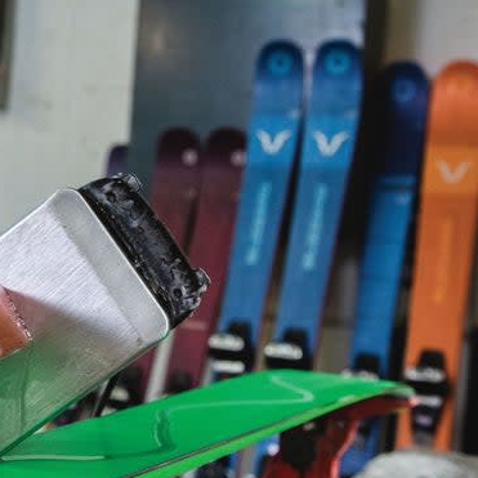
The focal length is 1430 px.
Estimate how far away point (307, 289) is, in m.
3.499
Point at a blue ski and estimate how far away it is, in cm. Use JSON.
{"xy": [315, 222], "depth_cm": 349.2}
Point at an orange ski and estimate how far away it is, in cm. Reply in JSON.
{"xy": [446, 248], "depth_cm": 340.8}
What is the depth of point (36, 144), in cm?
427.6
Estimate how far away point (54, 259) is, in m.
1.753
